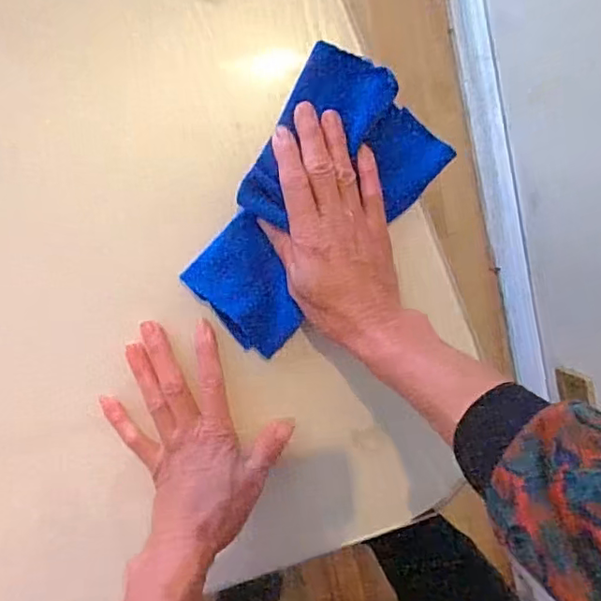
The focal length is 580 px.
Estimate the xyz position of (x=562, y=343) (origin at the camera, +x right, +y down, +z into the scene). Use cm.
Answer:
(41.1, 6.7, 91.4)

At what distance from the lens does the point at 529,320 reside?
1.010 metres

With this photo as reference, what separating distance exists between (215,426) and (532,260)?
26.90 inches

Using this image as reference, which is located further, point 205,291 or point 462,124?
point 462,124

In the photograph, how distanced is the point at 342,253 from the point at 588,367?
619 millimetres

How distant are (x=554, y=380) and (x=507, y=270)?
0.203m

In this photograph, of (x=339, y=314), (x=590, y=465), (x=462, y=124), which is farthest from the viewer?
(x=462, y=124)

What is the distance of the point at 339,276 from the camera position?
1.337 feet

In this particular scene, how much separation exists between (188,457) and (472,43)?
80.8 centimetres

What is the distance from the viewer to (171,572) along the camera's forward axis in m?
0.366

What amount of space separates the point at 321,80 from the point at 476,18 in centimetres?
59.8

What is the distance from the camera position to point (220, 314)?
0.452m

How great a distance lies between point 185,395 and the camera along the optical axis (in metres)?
0.454

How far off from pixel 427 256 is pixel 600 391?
0.515 metres

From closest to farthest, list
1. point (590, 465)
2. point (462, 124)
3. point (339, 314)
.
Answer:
point (590, 465) < point (339, 314) < point (462, 124)

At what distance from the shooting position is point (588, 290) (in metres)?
0.821

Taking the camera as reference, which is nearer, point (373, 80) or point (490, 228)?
point (373, 80)

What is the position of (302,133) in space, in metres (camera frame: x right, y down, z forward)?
(0.002, -0.125, 0.434)

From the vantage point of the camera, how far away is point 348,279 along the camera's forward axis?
409 millimetres

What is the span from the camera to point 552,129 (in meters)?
0.810

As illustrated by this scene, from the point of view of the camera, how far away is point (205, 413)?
1.466 ft

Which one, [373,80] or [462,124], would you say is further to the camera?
[462,124]

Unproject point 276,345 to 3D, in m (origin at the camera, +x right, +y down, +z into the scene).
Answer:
(-0.019, 0.036, 0.460)
